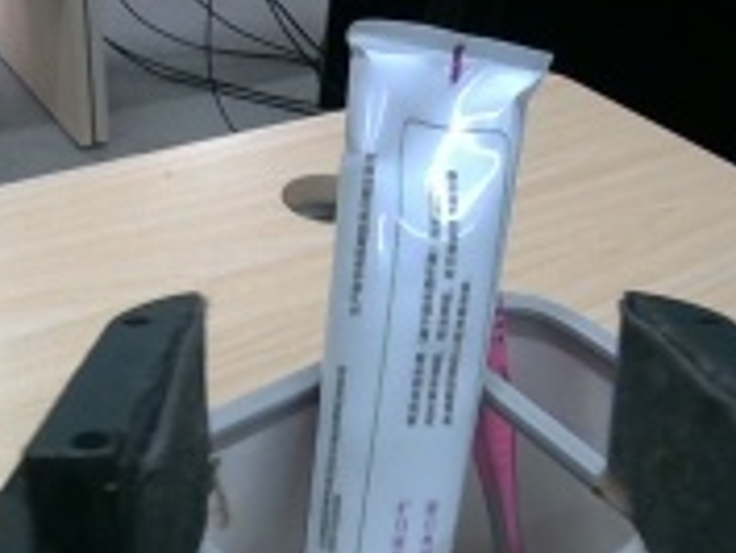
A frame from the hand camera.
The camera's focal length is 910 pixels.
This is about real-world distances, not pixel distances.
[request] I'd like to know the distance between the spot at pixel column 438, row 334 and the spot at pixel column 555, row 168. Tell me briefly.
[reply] Looks like 0.379 m.
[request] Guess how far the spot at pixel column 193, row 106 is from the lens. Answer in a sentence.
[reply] The camera is 1.868 m from the spot at pixel column 193, row 106.
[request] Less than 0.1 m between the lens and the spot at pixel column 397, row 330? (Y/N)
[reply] N.
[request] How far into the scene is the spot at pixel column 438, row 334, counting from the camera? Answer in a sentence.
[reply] That's 0.179 m.
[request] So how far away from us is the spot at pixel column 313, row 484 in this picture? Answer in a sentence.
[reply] The camera is 0.189 m from the spot at pixel column 313, row 484.
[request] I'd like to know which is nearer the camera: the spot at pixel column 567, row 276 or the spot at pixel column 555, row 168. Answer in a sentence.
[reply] The spot at pixel column 567, row 276 is closest.
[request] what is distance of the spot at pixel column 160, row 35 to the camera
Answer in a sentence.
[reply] That's 2.064 m.
